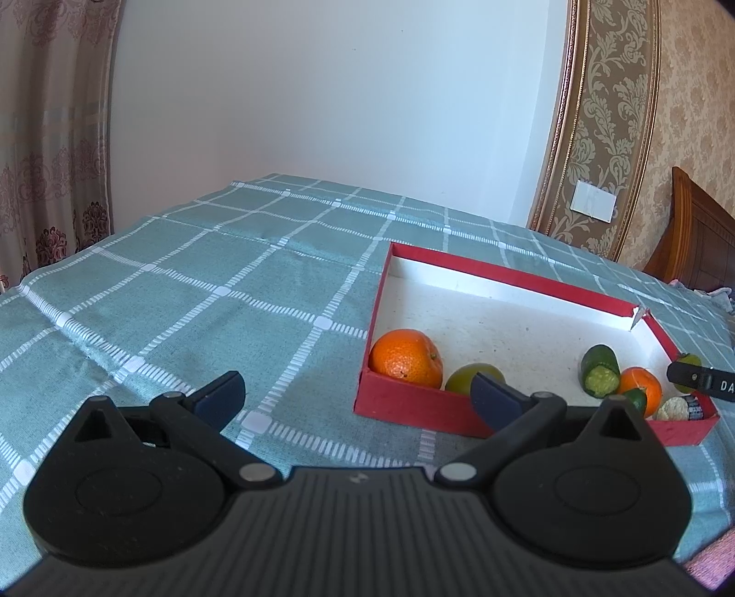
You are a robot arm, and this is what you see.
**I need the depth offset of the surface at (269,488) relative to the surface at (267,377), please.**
around -13.7cm

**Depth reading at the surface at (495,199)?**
around 87.7cm

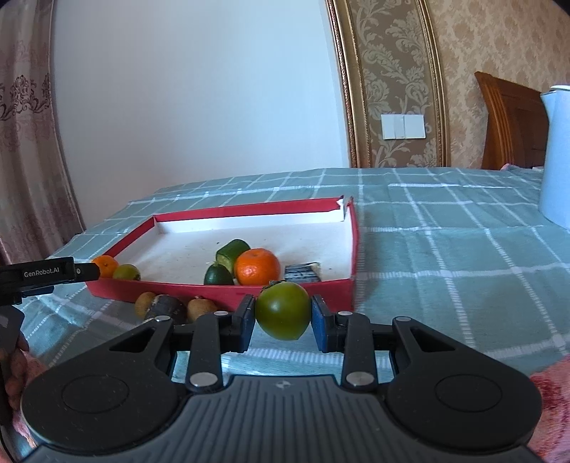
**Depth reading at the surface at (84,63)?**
around 73.0cm

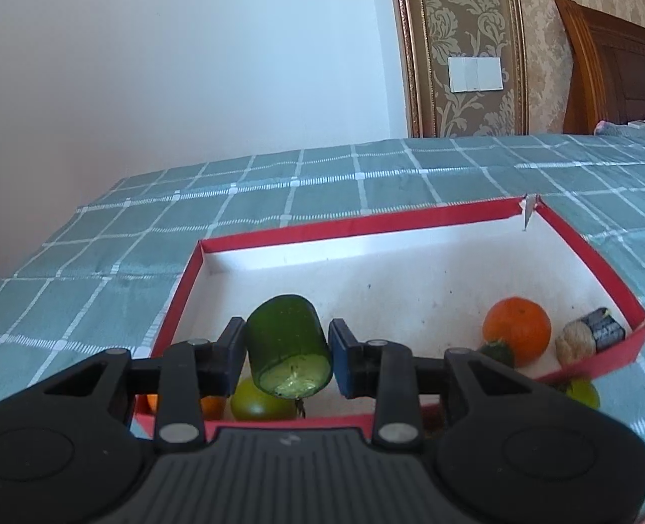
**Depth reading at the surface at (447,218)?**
around 32.1cm

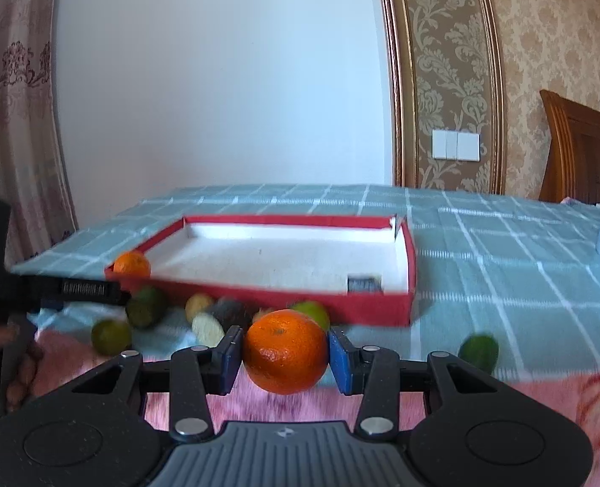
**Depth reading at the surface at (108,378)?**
around 7.1cm

